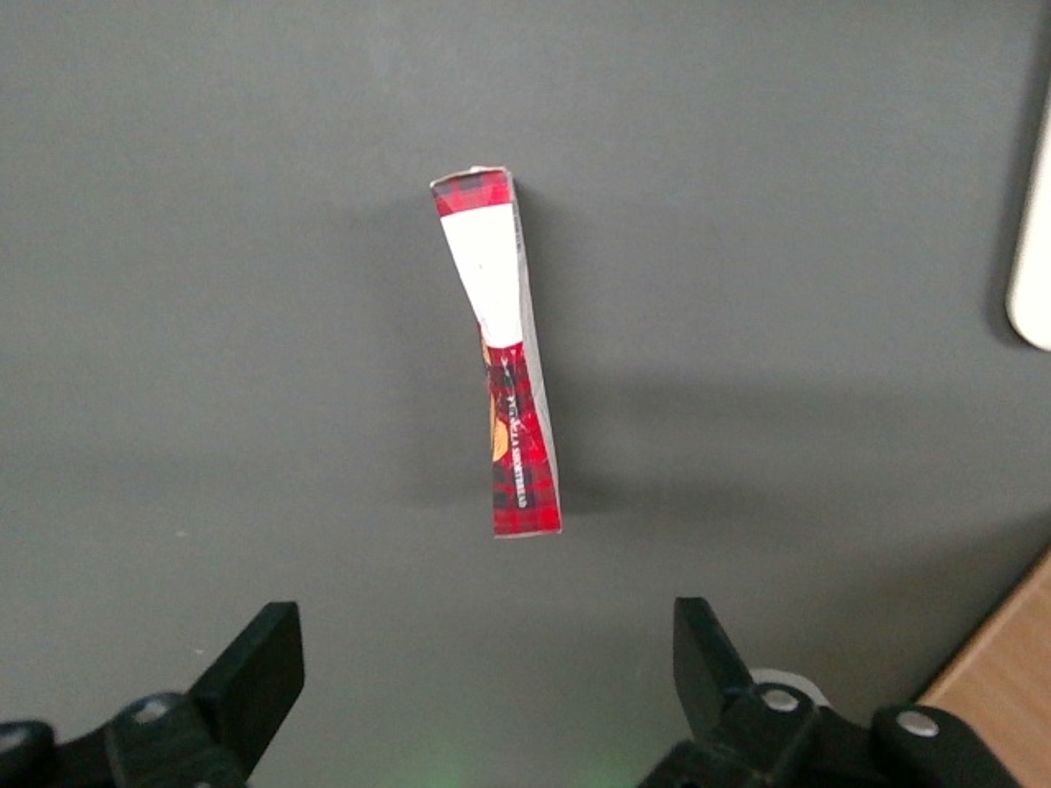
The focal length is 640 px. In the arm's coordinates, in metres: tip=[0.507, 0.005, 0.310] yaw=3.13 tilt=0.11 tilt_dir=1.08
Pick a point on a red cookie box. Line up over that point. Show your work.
Red cookie box: pixel (504, 360)
Where the gripper would land: (524, 398)
Offset right in the image ≈ -0.010 m
Offset up in the image ≈ 0.023 m
Image right, in the arm's axes = (cos(yaw), sin(yaw)) = (cos(3.13), sin(3.13)) = (-1.000, 0.012)
Image up, in the arm's axes = (-sin(yaw), cos(yaw)) = (-0.012, -1.000)
Move = offset right × image right + offset up × image up = -0.010 × (-1.000, 0.012) + 0.023 × (-0.012, -1.000) = (0.010, -0.023) m
New position = tip + move = (0.507, 0.005) + (0.010, -0.023) = (0.517, -0.018) m
Length of the move = √(0.010² + (-0.023)²) = 0.025 m
Lined up already (within 0.02 m)? 0.025 ≥ 0.02, so no
